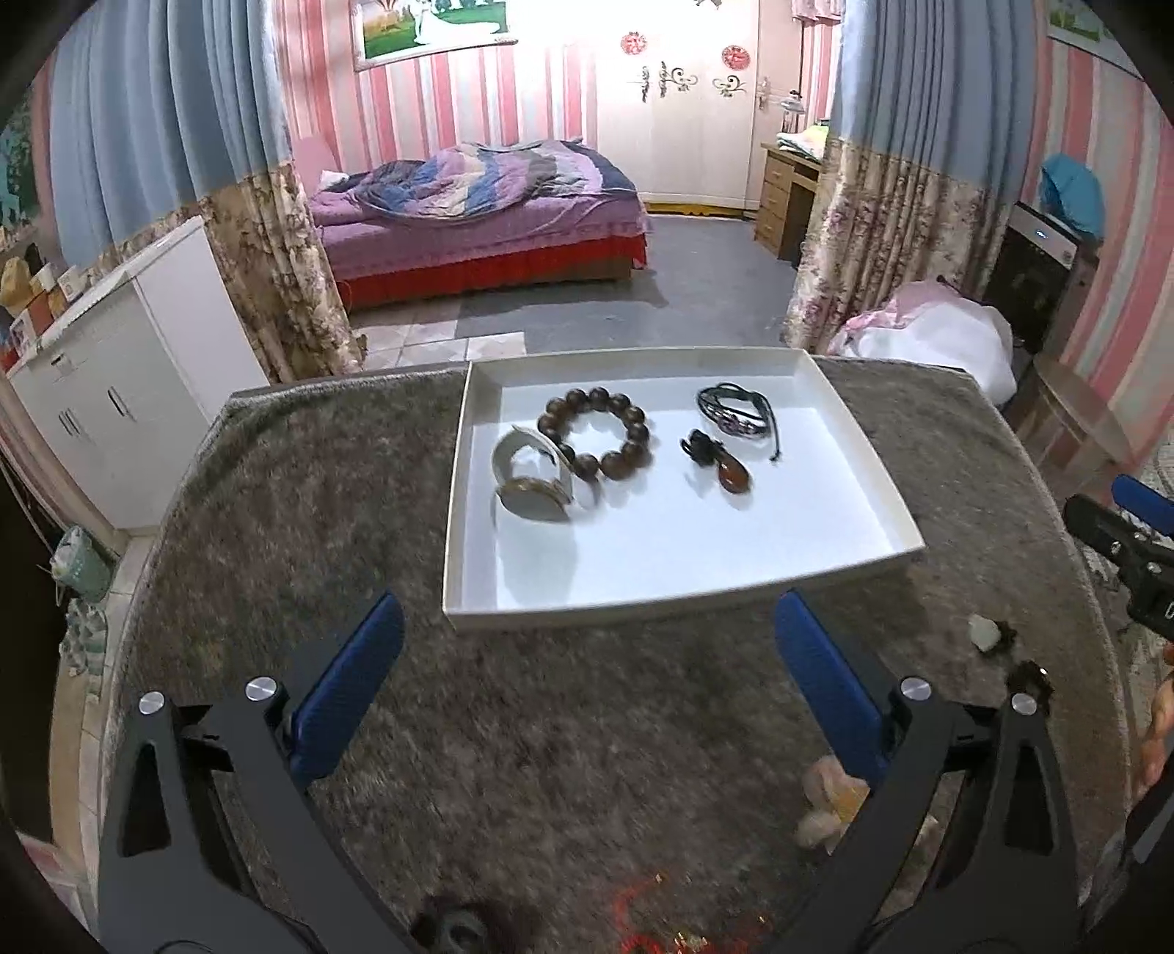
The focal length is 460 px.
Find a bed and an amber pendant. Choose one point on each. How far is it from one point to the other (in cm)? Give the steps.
Bed: pixel (476, 212), depth ≈ 175.8 cm
Amber pendant: pixel (723, 466), depth ≈ 34.0 cm
Difference in the image plane ≈ 128.3 cm
Depth difference = 175.8 - 34.0 = 141.8 cm
Distance = sqrt(difference in the image plane^2 + depth difference^2) = sqrt(128.3^2 + 141.8^2) = 191.2 cm
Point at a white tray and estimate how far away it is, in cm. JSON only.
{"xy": [865, 470], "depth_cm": 33.0}
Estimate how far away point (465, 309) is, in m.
2.04
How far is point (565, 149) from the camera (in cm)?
253.8
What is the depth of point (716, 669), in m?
0.25
